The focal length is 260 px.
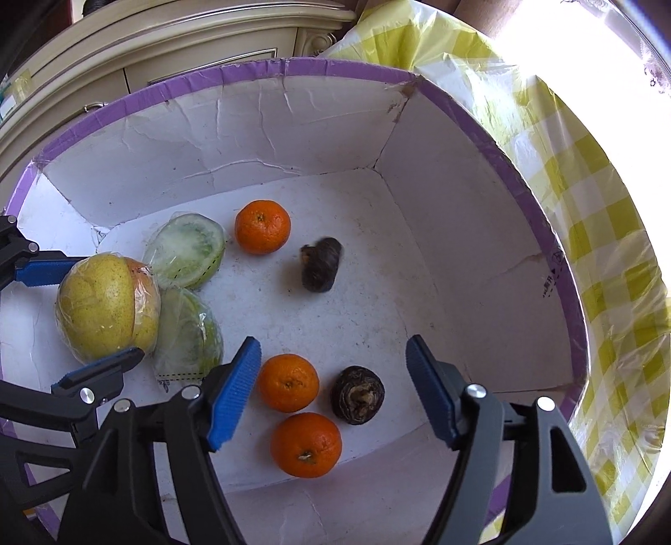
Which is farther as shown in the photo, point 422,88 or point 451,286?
point 451,286

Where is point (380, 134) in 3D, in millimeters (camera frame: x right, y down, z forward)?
(40, -126, 204)

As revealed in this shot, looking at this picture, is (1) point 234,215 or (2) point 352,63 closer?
(2) point 352,63

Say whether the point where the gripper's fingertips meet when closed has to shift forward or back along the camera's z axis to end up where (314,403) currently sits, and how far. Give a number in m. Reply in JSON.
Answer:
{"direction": "forward", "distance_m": 0.035}

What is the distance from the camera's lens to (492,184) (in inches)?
5.62

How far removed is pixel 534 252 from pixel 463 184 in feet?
0.234

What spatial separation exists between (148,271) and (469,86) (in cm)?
32.5

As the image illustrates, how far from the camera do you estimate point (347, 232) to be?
0.217 m

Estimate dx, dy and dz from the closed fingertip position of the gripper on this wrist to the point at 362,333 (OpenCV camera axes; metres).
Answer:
(0.020, 0.006, 0.060)

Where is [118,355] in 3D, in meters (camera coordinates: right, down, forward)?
(-0.105, 0.038, 0.088)

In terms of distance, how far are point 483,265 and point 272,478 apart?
0.709 ft

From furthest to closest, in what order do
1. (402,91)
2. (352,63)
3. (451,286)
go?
(451,286) → (402,91) → (352,63)

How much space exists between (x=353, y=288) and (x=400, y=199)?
9.9cm

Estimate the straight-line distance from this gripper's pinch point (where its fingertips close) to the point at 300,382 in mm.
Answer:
35

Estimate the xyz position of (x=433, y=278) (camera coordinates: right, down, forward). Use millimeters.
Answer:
(86, 2, 216)

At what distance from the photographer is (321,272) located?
0.565ft

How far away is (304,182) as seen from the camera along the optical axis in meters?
0.227

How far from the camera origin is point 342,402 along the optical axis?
0.152 m

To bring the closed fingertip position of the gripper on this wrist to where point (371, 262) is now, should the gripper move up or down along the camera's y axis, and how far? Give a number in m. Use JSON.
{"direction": "up", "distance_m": 0.048}

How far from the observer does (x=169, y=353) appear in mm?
127

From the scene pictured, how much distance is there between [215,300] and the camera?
177 millimetres

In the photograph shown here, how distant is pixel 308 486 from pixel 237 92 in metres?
0.264

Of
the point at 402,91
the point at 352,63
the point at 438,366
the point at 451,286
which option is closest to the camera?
the point at 438,366

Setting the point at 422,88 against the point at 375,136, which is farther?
the point at 375,136

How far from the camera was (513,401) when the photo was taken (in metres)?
0.135

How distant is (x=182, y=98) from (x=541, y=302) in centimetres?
26.4

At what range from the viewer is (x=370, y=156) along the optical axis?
0.756 feet
